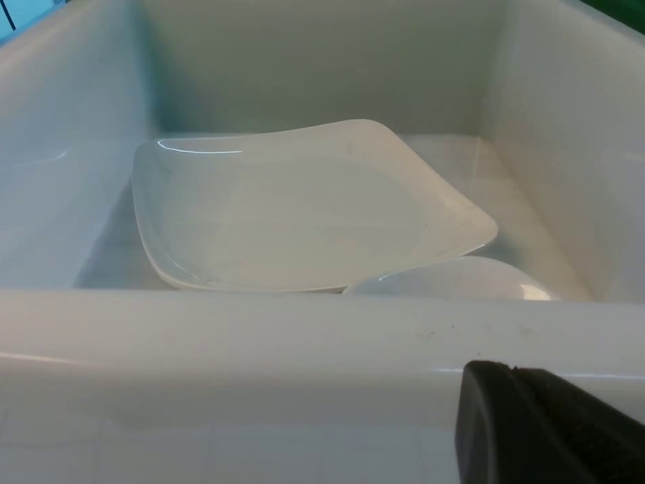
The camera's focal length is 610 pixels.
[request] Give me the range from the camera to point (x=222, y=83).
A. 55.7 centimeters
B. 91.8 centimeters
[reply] A
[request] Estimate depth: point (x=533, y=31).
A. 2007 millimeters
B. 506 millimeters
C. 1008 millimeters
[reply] B
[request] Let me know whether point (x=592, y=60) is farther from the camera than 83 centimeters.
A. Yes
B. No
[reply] B
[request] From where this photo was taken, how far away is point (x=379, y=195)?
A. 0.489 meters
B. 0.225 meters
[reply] A
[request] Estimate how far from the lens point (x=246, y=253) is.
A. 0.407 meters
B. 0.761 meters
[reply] A
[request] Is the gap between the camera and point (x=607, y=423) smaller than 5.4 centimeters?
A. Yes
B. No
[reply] B
